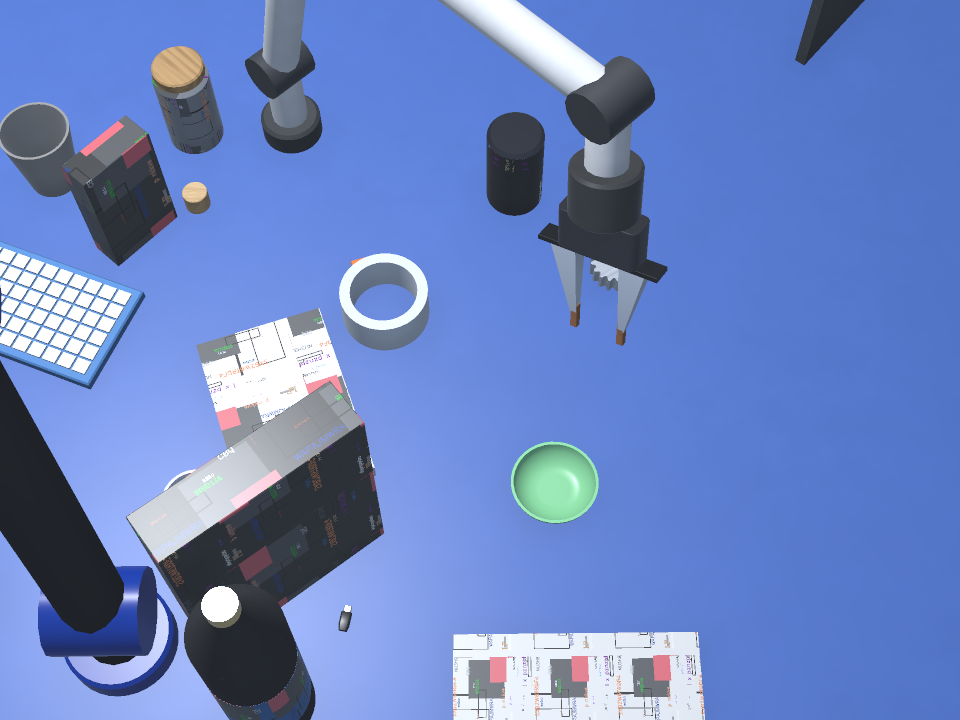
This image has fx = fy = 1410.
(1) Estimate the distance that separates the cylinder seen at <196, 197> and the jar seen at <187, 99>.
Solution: 0.4 ft
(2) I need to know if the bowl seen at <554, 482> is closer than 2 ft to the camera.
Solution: no
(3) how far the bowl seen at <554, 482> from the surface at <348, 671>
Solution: 1.0 ft
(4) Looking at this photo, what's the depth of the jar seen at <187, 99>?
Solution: 5.3 ft
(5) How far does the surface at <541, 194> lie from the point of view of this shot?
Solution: 5.5 ft
